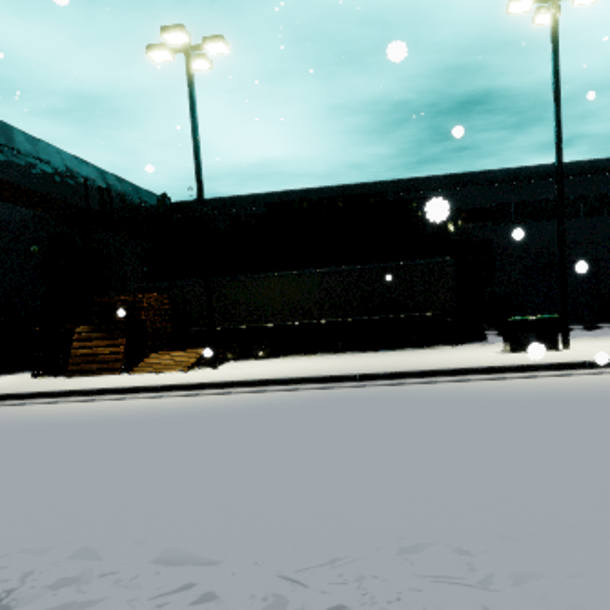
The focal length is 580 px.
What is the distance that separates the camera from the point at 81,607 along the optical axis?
2.93m

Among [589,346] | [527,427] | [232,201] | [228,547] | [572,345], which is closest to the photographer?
[228,547]

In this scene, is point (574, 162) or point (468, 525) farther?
point (574, 162)

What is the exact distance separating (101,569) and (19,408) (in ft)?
37.4

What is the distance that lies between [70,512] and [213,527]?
1.44m

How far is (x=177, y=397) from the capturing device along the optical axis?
1336 cm

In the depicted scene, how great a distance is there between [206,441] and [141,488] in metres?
2.25

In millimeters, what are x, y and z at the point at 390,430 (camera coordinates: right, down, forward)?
(1094, 1622, 7198)

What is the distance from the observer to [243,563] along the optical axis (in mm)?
3314

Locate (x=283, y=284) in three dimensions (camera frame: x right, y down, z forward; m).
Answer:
(-0.93, -0.74, 26.93)

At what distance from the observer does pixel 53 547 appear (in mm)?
3875

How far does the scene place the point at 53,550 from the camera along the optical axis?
3.81 meters

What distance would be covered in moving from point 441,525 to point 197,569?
1574mm

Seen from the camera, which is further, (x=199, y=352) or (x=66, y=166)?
(x=66, y=166)

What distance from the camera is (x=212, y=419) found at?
9421 millimetres

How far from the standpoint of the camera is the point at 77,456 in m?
7.20

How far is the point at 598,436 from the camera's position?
595 centimetres

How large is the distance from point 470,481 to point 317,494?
1.28 meters

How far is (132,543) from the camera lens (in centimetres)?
381

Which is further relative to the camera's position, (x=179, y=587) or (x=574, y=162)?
(x=574, y=162)

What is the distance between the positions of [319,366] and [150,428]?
7.94 m

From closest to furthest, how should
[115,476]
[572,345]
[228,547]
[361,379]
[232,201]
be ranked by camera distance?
1. [228,547]
2. [115,476]
3. [361,379]
4. [572,345]
5. [232,201]

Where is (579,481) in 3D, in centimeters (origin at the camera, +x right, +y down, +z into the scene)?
(217, 140, 433)
